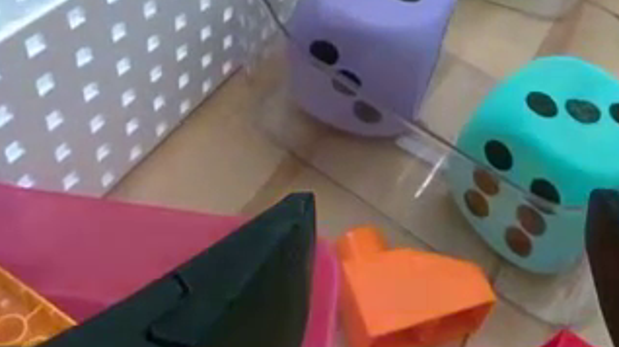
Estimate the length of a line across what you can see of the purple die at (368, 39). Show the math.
True size ≈ 7.9 cm
Endpoints: (292, 14), (434, 62)
Apparent size = sqrt((434 - 292)^2 + (62 - 14)^2) = 150 px
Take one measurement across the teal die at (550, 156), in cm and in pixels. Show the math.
True size ≈ 10.5 cm
Endpoints: (483, 235), (616, 79)
Apparent size = sqrt((616 - 483)^2 + (235 - 79)^2) = 205 px
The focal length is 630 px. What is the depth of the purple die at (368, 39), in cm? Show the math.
Depth = focal length * true size / apparent size = 630 * 7.9 / 150 = 33.2 cm
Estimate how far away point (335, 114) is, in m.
0.363
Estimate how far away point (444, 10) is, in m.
0.347
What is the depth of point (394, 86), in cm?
34.1
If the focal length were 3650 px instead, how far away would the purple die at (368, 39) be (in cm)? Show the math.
Depth = focal length * true size / apparent size = 3650 * 7.9 / 150 = 192.2 cm
